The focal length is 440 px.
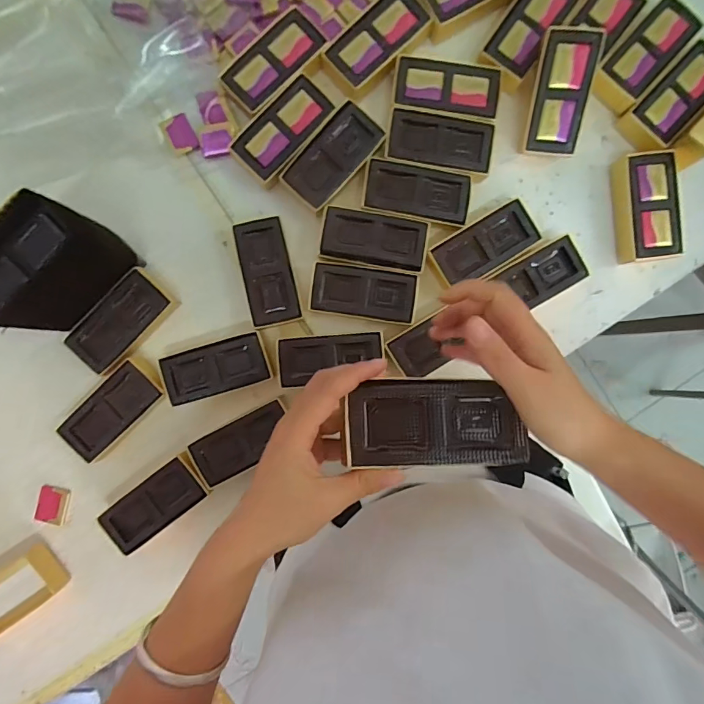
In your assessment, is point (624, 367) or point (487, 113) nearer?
point (487, 113)

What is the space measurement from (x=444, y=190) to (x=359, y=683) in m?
0.438

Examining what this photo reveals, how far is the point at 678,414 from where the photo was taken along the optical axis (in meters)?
1.271

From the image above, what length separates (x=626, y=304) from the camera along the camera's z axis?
50.8cm

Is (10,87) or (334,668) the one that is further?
(10,87)

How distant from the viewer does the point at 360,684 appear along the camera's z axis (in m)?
0.206

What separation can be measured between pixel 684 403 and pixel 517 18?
1.214m

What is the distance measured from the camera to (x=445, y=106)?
1.553 feet

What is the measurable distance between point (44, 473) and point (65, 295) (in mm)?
220

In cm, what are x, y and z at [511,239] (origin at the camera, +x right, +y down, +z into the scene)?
(17.4, -12.2, 48.0)

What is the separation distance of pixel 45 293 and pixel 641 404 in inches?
56.68

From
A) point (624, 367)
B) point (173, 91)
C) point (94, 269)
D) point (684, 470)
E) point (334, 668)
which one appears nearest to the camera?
point (334, 668)

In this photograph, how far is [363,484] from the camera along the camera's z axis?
0.271 m

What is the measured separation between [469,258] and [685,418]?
118.7 cm

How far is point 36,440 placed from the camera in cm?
50.1

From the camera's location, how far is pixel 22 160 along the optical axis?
19.14 inches

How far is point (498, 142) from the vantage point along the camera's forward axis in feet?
1.655

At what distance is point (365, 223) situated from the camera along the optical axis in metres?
0.474

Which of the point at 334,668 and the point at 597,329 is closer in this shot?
the point at 334,668

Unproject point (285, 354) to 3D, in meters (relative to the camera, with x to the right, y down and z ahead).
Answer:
(-0.072, 0.003, 0.474)

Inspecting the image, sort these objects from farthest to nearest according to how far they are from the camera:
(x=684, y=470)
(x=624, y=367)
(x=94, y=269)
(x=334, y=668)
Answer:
1. (x=624, y=367)
2. (x=94, y=269)
3. (x=684, y=470)
4. (x=334, y=668)

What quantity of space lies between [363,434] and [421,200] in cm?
30.2

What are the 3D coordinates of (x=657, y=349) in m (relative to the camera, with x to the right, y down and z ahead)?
(0.854, -0.006, 1.228)
